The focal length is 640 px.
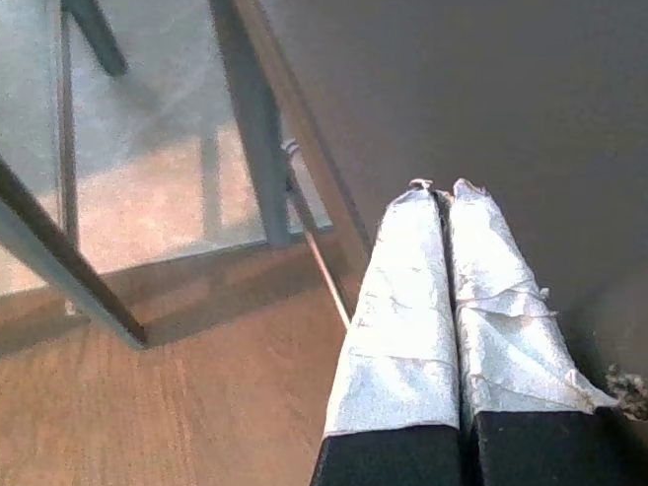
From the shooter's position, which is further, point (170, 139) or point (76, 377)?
point (170, 139)

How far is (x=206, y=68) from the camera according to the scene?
980 mm

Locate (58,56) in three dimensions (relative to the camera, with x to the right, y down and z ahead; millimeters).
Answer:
(-394, -280, 990)

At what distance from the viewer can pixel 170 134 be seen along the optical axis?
93.2 cm

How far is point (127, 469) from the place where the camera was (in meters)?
0.749

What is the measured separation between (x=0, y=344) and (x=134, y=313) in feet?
0.527

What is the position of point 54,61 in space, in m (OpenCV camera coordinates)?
(-0.399, -0.272, 0.989)

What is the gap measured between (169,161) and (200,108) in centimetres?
9.6

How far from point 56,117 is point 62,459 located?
478mm

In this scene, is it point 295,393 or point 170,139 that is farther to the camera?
point 170,139

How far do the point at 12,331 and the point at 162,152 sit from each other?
302 mm

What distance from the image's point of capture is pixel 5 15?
1028mm

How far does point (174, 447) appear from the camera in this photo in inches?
29.84

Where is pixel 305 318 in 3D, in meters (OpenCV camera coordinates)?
(-0.021, 0.096, 0.814)

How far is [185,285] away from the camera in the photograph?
2.748ft

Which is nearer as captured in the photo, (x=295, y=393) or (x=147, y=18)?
(x=295, y=393)

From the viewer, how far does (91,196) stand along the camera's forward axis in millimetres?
894

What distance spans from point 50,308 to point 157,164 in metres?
0.236

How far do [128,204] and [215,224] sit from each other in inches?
4.82

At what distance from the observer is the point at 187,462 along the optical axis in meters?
0.751

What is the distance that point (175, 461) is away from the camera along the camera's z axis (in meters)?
0.751
